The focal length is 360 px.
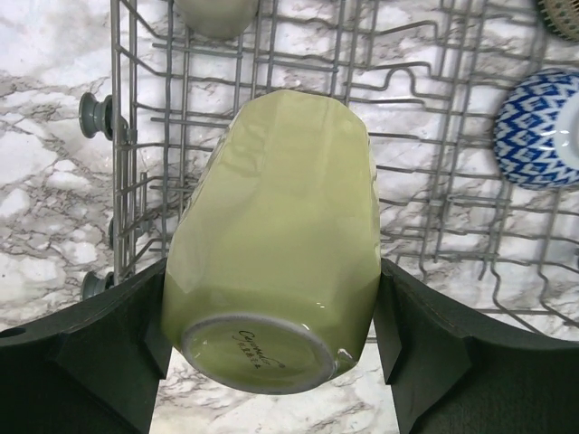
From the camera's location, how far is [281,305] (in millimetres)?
97

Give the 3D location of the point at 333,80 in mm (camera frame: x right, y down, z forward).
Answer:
(36, -125, 314)

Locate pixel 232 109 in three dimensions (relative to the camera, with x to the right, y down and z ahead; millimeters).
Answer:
(-54, -99, 314)

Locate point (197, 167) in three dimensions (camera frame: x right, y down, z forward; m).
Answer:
(-0.087, -0.049, 0.326)

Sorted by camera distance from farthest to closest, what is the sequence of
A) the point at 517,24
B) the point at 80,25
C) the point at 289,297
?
the point at 517,24
the point at 80,25
the point at 289,297

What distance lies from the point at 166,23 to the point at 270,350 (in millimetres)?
294

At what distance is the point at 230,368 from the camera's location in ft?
0.388

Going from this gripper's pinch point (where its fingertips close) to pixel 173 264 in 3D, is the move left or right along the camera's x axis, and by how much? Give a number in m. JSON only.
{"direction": "left", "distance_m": 0.031}

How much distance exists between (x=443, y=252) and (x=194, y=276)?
330 mm

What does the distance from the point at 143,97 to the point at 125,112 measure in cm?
2.1

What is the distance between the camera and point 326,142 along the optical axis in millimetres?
138

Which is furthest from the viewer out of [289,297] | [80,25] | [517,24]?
[517,24]

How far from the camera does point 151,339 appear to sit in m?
0.115

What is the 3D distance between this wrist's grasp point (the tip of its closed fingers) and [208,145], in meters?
0.205

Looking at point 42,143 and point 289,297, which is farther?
point 42,143

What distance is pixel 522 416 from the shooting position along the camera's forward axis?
0.190ft

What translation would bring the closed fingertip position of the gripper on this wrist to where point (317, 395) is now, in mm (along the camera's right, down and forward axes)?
(36, 180, 254)

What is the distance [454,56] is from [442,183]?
0.119 m

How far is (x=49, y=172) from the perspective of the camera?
312 millimetres

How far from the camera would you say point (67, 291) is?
13.35 inches

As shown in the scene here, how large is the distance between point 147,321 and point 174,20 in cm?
27.5

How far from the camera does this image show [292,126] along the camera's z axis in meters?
0.141

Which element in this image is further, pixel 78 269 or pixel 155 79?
pixel 78 269

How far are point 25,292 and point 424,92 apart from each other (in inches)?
16.71

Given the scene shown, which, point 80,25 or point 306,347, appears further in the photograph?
point 80,25

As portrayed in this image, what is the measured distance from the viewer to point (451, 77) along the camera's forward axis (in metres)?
0.332

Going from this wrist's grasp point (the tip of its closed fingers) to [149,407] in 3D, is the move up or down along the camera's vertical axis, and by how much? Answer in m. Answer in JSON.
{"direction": "down", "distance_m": 0.042}
